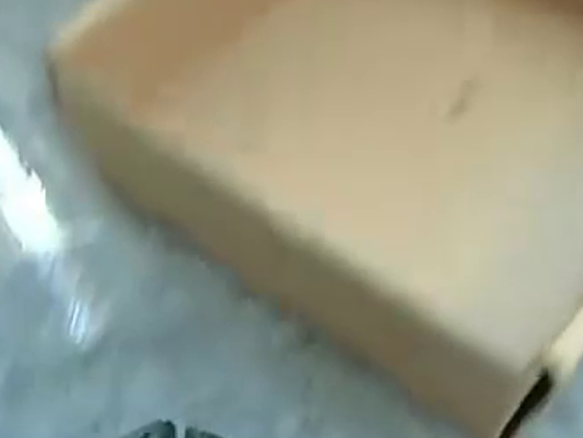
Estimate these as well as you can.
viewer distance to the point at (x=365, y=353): 20.0 centimetres
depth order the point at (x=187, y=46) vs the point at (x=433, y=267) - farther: the point at (x=187, y=46)
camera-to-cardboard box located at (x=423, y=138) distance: 24.8 centimetres
